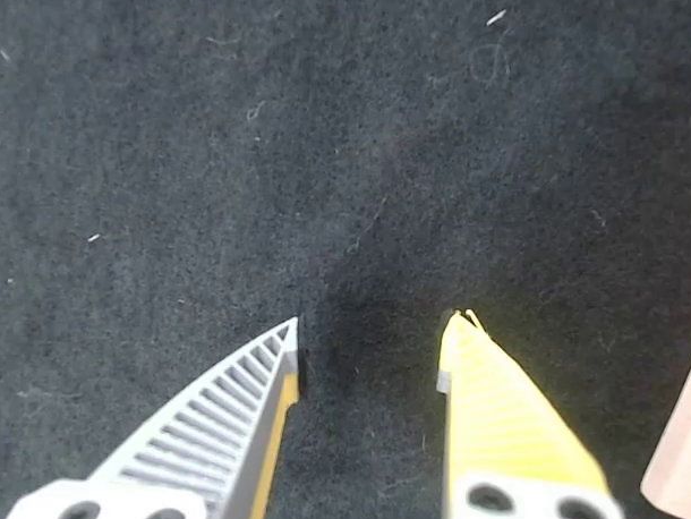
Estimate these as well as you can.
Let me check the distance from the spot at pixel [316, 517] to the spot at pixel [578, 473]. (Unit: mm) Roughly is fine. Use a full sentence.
A straight line from the spot at pixel [316, 517] to the spot at pixel [578, 473] would be 85 mm long.
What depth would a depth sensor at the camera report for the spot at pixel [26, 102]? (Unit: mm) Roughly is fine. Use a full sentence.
The camera sees the spot at pixel [26, 102] at a depth of 138 mm.
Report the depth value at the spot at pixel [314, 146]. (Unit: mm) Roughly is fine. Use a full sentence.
The spot at pixel [314, 146] is at a depth of 133 mm.
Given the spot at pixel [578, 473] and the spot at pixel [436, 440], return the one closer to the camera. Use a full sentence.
Measured from the camera, the closer of the spot at pixel [578, 473] and the spot at pixel [436, 440] is the spot at pixel [578, 473].
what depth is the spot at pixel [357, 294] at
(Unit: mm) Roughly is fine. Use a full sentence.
The distance from the camera to the spot at pixel [357, 294] comes out to 136 mm.
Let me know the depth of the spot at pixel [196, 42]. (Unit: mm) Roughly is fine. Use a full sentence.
The spot at pixel [196, 42] has a depth from the camera of 132 mm.
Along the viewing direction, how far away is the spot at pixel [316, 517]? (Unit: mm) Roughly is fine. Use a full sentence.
Looking through the camera, the spot at pixel [316, 517] is about 145 mm away.
